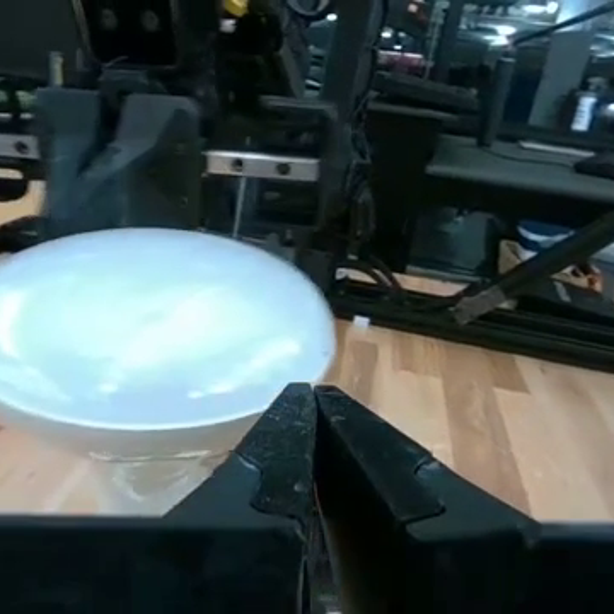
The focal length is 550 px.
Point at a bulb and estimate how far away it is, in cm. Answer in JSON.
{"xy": [139, 341], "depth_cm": 12.4}
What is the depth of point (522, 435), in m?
0.397
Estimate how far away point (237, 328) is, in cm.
12.9
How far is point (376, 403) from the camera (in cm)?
41.5
